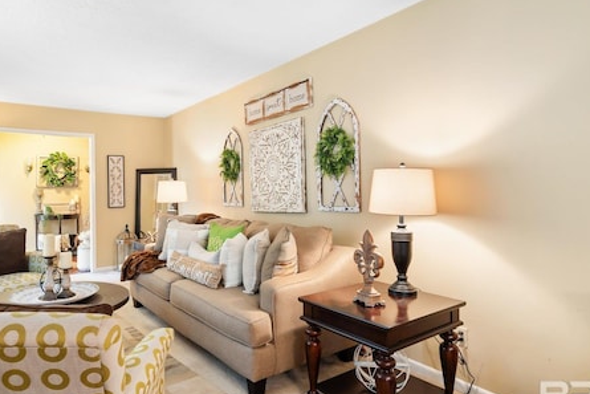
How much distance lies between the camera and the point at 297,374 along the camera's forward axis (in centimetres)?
263

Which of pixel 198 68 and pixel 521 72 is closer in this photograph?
pixel 521 72

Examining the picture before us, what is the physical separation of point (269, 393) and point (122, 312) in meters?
2.07

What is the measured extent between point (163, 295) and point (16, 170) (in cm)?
493

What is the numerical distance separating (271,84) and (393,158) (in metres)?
1.62

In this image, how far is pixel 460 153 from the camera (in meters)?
2.46

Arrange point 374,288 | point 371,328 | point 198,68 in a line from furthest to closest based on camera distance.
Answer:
point 198,68, point 374,288, point 371,328

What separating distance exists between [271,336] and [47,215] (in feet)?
18.9

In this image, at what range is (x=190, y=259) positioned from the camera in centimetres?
323

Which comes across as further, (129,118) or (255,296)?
(129,118)

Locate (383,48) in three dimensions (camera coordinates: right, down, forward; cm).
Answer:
(62, -106, 282)

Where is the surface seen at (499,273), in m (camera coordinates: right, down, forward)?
(1.12, 0.42, 2.33)

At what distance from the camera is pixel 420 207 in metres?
2.28

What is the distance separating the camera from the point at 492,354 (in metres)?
2.36

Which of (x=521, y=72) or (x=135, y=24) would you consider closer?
(x=521, y=72)

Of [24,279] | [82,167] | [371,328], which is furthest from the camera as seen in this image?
[82,167]

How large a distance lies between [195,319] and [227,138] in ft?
7.54

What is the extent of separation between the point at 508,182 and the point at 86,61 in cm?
345

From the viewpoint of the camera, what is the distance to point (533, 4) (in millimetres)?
2145

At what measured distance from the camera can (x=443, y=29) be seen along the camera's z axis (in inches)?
98.1

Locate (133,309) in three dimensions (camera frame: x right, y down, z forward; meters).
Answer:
(-1.67, 1.15, 3.80)

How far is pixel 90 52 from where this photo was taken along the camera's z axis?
3.10 meters

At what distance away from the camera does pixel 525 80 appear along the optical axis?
2179mm
